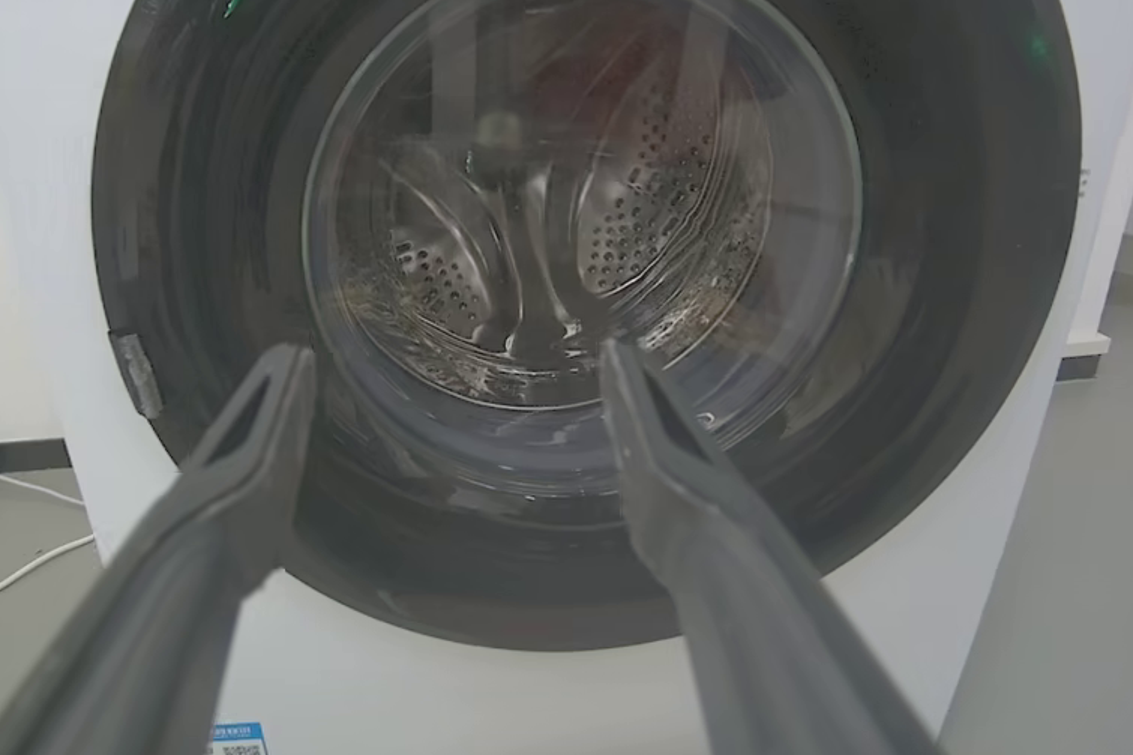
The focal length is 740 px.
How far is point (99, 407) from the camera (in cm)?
41.9
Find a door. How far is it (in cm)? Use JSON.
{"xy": [958, 252], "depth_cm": 38.1}
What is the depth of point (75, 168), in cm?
36.6
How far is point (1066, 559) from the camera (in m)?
0.822
